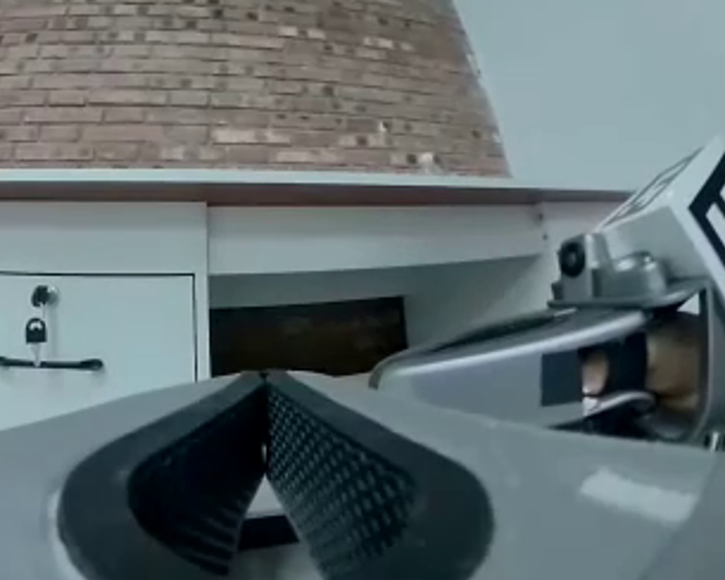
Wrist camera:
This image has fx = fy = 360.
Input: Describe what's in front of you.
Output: My dark, textured gripper fingers are at the bottom of the view, facing a white desk with a lockable drawer on the left. On the right is a silver-grey device with a white, black-patterned box above it. Behind the desk, a brick wall meets a plain pale surface.
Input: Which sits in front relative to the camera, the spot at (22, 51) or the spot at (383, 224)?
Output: spot at (383, 224)
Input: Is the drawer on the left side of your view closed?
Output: Yes, it's closed.
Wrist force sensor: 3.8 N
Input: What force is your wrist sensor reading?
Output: 3.8 N
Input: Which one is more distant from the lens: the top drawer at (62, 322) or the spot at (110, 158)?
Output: spot at (110, 158)
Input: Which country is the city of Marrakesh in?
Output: Morocco
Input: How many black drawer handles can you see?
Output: I can see one black drawer handle.
